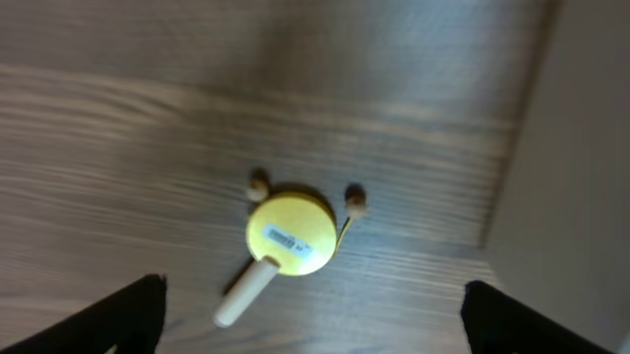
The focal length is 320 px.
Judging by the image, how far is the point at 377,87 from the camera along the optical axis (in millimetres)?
149

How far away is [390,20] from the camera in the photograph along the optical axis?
13.7 cm

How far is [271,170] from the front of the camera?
17.1 centimetres

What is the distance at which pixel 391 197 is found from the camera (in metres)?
0.171

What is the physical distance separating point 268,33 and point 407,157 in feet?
0.291

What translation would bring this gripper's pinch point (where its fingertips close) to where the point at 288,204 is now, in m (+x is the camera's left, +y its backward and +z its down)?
(0.014, -0.074, -0.020)

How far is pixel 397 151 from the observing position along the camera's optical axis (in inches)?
6.33

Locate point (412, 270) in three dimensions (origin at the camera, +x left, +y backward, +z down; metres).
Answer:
(-0.057, -0.190, 0.055)

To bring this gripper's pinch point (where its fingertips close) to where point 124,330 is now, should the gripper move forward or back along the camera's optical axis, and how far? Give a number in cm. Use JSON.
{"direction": "back", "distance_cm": 2.0}

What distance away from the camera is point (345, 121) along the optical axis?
157 millimetres

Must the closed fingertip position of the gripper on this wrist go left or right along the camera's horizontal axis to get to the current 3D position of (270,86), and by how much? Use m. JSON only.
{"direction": "left", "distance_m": 0.021}

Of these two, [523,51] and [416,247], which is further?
[416,247]

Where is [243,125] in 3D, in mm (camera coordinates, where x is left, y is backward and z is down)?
(37, -162, -27)

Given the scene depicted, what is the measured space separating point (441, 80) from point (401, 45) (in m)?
0.024

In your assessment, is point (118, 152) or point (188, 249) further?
point (188, 249)

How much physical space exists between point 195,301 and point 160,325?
5.32 inches

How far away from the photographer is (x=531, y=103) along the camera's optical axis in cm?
14.2

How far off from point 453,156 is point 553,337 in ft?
0.354

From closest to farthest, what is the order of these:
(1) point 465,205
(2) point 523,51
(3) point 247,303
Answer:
1. (2) point 523,51
2. (1) point 465,205
3. (3) point 247,303

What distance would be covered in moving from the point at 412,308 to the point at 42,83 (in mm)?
244

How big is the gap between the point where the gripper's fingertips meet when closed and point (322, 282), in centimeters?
11.0

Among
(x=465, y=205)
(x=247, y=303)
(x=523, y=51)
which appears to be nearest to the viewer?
(x=523, y=51)

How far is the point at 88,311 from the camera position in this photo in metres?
0.069

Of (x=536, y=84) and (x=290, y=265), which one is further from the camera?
(x=290, y=265)

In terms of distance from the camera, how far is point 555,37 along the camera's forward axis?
12.8 cm

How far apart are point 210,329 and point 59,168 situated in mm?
143

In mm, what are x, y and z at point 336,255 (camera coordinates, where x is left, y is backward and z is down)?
(-12, -190, 46)
